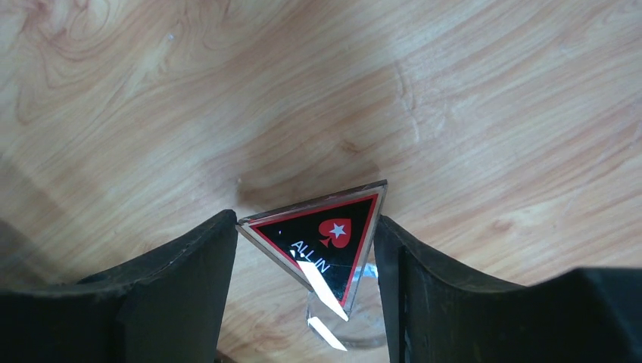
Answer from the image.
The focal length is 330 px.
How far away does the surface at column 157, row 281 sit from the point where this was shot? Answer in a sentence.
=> The camera is separated from the surface at column 157, row 281 by 0.076 meters.
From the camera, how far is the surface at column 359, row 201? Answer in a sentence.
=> Along the camera's viewing axis, the surface at column 359, row 201 is 0.139 meters out.
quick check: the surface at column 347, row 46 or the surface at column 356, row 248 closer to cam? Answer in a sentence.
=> For the surface at column 347, row 46 versus the surface at column 356, row 248, closer to the camera is the surface at column 347, row 46.
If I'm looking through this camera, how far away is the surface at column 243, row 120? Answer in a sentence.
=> The surface at column 243, row 120 sits 0.138 meters from the camera.
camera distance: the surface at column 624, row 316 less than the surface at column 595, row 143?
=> Yes.
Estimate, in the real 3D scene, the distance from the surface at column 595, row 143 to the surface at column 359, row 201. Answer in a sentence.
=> The direct distance between the surface at column 595, row 143 and the surface at column 359, row 201 works out to 0.101 meters.
